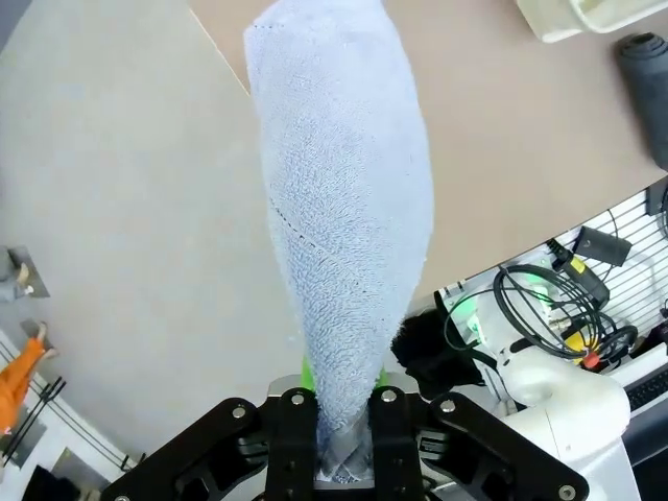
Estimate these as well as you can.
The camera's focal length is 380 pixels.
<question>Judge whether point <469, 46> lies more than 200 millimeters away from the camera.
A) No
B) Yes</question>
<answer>B) Yes</answer>
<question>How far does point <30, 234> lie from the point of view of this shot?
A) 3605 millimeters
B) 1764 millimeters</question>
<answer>B) 1764 millimeters</answer>
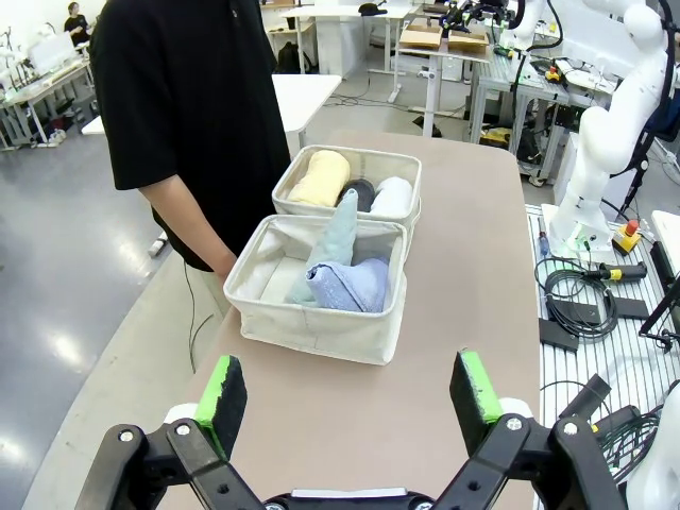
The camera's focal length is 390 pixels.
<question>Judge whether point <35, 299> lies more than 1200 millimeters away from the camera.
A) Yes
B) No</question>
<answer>A) Yes</answer>
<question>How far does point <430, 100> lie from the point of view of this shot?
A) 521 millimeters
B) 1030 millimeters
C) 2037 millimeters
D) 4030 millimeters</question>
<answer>C) 2037 millimeters</answer>
